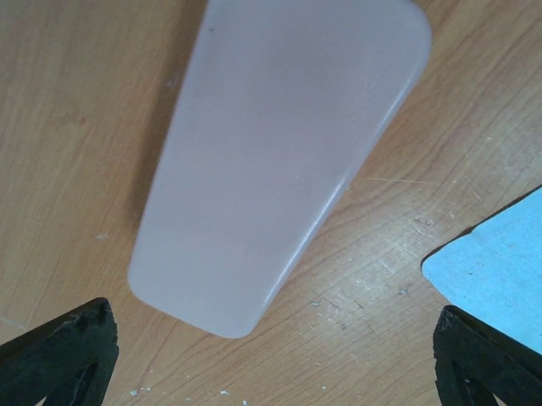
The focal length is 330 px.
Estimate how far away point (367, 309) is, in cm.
18.2
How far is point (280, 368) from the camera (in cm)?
21.8
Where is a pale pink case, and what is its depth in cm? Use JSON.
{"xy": [296, 85], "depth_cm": 10.6}
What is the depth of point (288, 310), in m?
0.19
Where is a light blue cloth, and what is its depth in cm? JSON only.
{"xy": [488, 271], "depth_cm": 15.9}
